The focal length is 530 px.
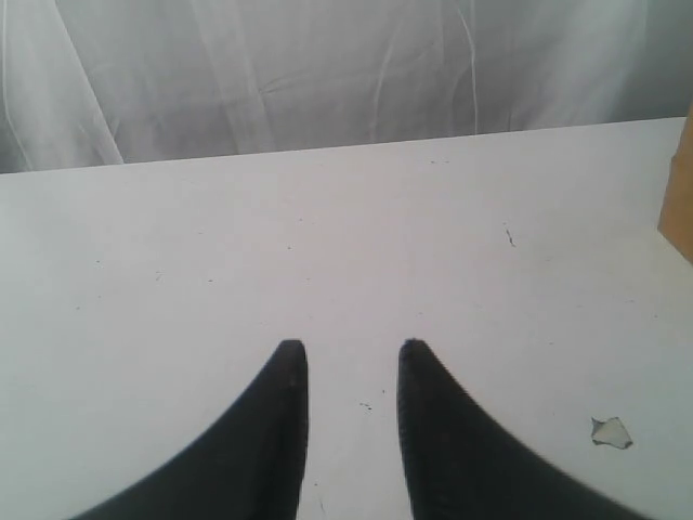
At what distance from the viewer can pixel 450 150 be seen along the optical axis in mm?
678

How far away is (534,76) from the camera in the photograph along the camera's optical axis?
2.488 ft

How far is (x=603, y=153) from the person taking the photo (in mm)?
615

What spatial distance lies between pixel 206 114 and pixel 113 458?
0.592m

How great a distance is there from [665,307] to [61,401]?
43.8cm

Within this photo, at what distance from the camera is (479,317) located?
15.86 inches

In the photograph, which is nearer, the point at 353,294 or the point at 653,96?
the point at 353,294

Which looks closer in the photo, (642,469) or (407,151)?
(642,469)

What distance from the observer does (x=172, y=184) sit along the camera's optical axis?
2.333ft

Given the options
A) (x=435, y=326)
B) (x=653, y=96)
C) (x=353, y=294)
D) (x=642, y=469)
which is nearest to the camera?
(x=642, y=469)

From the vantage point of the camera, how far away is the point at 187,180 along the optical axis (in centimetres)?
71.6

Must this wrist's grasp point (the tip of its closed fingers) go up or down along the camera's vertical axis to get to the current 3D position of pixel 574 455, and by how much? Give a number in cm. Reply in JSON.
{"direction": "down", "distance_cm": 8.9}

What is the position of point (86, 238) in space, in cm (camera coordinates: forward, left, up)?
(59.8, 28.9, -0.3)

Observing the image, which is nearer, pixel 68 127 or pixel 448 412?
pixel 448 412

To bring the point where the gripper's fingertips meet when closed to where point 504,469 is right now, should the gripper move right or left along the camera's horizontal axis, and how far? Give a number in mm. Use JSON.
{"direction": "right", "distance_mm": 19}

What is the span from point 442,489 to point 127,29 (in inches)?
32.72

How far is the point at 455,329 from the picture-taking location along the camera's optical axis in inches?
15.52

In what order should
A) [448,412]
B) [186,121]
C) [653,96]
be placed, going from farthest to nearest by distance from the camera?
[186,121] → [653,96] → [448,412]

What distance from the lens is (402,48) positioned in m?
0.755

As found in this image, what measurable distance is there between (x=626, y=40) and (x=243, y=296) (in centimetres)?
61.0

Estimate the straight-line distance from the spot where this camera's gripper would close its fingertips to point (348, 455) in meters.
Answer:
0.218

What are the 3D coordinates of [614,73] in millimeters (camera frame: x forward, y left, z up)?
(736, -368, 222)

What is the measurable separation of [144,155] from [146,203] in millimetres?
237

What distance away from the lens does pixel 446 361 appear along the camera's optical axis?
0.369 m

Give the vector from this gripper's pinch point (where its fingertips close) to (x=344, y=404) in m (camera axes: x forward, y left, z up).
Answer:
(0.228, 0.002, -0.078)

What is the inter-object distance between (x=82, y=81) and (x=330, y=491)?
29.39 inches

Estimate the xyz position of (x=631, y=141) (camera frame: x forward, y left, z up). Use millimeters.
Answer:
(634, -338, 111)
